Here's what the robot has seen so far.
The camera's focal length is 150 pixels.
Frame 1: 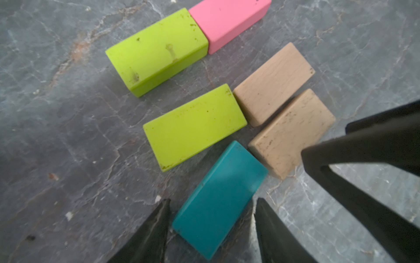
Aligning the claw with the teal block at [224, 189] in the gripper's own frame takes 8 mm right and 16 mm up.
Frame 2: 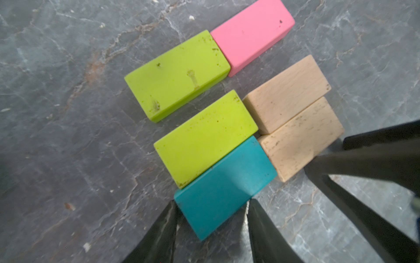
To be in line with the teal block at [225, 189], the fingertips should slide 8 mm right.
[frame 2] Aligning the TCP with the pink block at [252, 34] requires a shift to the right.
